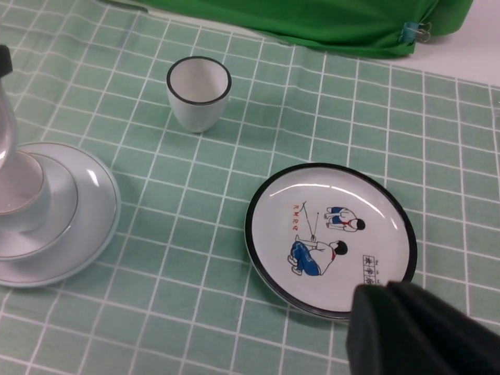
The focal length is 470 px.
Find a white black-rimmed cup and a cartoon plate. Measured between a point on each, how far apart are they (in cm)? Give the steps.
White black-rimmed cup: pixel (198, 79), depth ≈ 58.7 cm
Cartoon plate: pixel (330, 236), depth ≈ 54.8 cm
Difference across the image ≈ 24.6 cm
Depth difference = 58.7 − 54.8 = 3.9 cm
Straight-line distance = √(difference across the image² + depth difference²) = √(24.6² + 3.9²) = 24.9 cm
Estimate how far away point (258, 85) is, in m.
0.67
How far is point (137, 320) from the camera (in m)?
0.49
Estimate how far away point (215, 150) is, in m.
0.60
